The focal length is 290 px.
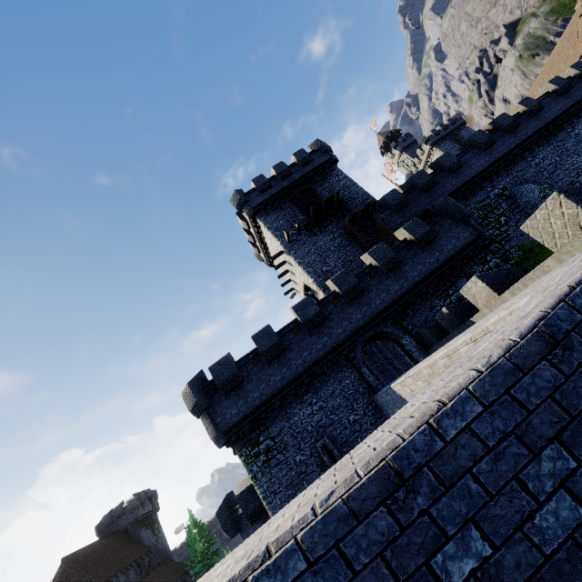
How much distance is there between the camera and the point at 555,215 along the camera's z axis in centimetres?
659

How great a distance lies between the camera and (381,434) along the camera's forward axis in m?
1.93

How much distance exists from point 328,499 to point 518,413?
3.41ft

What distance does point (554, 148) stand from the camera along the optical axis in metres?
24.7

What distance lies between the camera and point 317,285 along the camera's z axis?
24.4 m

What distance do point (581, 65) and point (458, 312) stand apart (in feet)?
107

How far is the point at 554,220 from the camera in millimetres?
6668

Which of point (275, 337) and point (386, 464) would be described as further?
point (275, 337)

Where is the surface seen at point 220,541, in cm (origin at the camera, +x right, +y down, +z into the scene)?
(-1780, 6328, 7350)

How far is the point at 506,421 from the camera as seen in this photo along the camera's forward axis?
1.45 m

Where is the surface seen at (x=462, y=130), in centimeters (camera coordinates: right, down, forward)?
(3855, -3609, 6544)

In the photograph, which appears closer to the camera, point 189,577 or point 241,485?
point 241,485

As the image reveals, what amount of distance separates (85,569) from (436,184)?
6232 centimetres

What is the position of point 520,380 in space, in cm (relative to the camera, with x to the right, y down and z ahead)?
(119, 47, 151)

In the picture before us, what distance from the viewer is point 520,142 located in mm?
24766

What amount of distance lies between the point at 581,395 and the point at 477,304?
10.6m

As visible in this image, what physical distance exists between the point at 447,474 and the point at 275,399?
15756 mm

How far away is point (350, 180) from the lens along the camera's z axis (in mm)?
28453

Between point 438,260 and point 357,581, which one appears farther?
point 438,260

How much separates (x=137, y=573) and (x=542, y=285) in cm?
6434

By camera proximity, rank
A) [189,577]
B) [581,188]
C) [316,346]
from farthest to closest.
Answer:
[189,577] → [316,346] → [581,188]

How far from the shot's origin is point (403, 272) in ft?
60.0

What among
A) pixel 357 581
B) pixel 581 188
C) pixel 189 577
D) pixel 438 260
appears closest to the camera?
pixel 357 581
